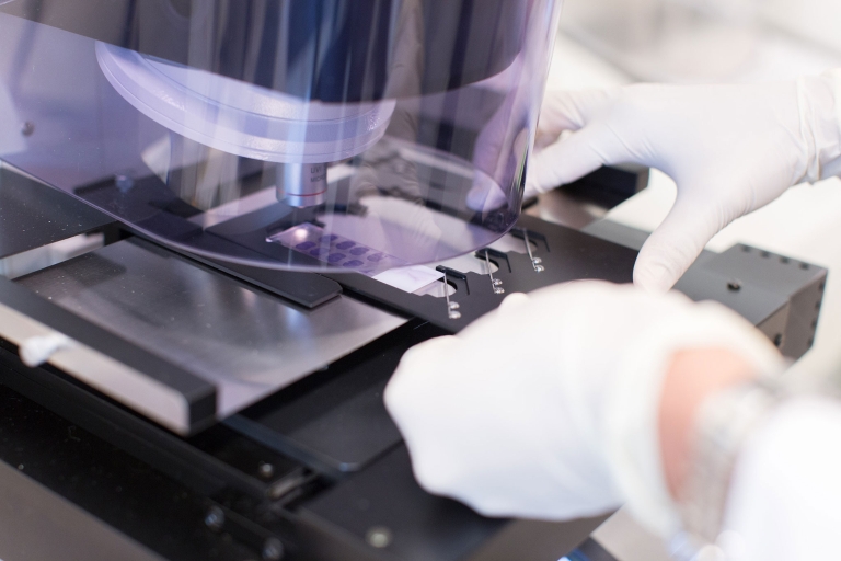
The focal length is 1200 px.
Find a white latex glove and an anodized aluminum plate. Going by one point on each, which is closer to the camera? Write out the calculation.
White latex glove: pixel (556, 399), depth ≈ 36.9 cm
Anodized aluminum plate: pixel (209, 320), depth ≈ 49.0 cm
Compare the depths: 36.9 < 49.0
Answer: white latex glove
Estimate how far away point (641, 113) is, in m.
0.70
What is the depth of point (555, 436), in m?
0.37
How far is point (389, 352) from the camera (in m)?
0.51
